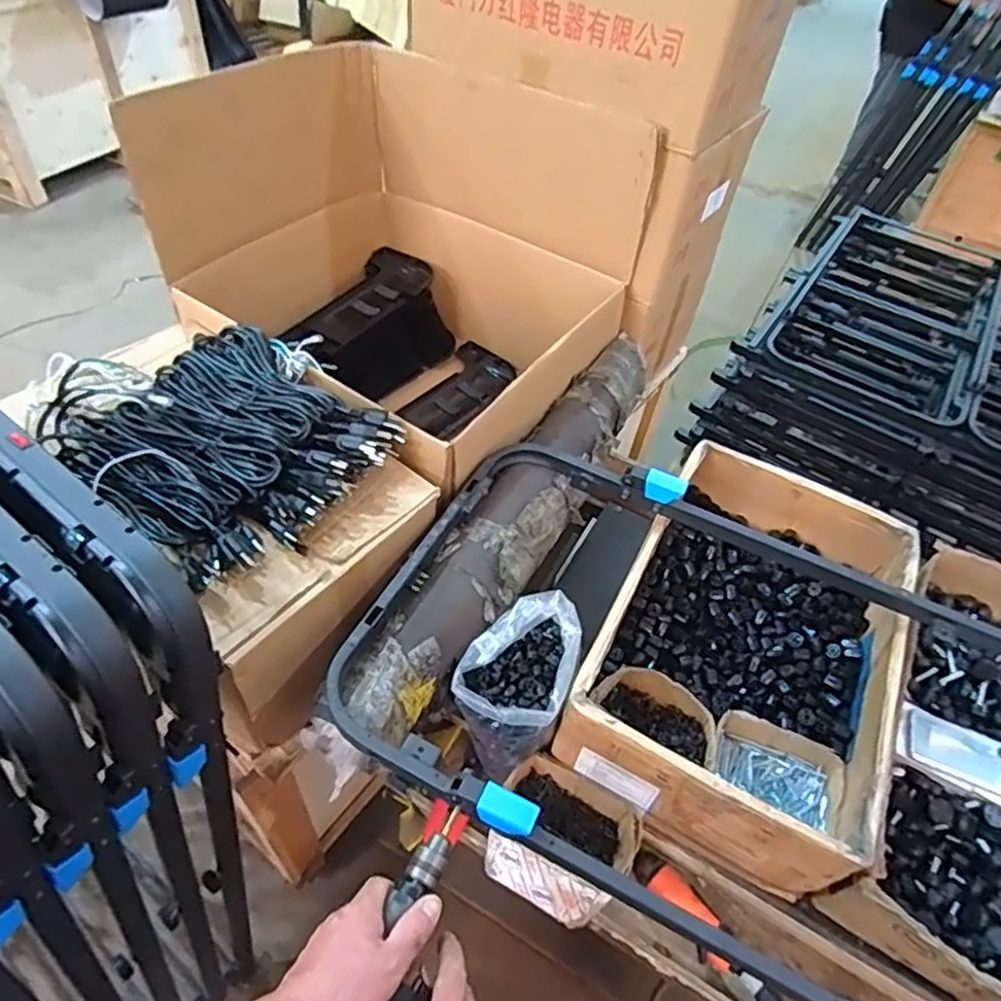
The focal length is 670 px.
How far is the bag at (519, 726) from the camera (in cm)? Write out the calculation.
Edge pixels: (468, 733), (581, 628)
Actual size: about 19.8 cm
Size in the image = sqrt((581 - 468)^2 + (733 - 628)^2) = 154 px
Depth = focal length * actual size / size in the image = 670 * 19.8 / 154 = 86.1 cm
